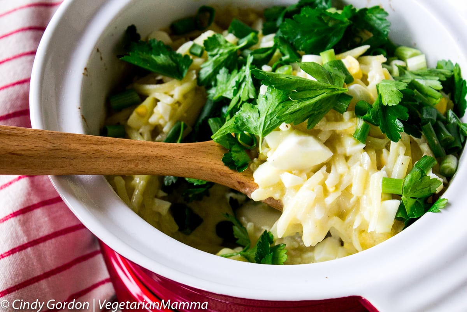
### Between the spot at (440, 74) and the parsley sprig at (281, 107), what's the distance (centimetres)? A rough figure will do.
9 cm

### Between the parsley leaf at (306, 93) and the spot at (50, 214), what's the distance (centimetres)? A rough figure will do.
16 cm

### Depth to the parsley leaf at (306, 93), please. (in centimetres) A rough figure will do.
29 cm

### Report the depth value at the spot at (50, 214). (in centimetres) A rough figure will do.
35 cm

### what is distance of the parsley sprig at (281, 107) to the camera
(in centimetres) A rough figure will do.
29 cm

